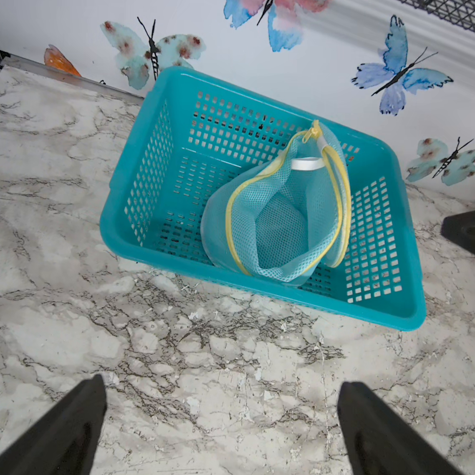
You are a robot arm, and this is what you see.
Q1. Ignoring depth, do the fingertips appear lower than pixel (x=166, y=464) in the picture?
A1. No.

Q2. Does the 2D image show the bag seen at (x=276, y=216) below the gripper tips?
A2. No.

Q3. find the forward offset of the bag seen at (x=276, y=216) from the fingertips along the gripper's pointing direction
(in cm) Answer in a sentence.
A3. The approach depth from the fingertips to the bag seen at (x=276, y=216) is about 32.7 cm.

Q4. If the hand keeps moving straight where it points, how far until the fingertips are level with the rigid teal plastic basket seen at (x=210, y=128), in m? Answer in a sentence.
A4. Along the tool axis, the rigid teal plastic basket seen at (x=210, y=128) sits beyond the tool tip by 0.378 m.

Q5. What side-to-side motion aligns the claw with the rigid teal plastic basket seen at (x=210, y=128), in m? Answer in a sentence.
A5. The arm's lateral step to align the jaws with the rigid teal plastic basket seen at (x=210, y=128) is 0.015 m left.

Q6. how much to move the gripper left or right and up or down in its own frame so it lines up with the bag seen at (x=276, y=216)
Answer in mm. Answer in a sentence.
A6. The in-plane displacement from the gripper axis to the bag seen at (x=276, y=216) amounts to 85 mm right and 80 mm down.

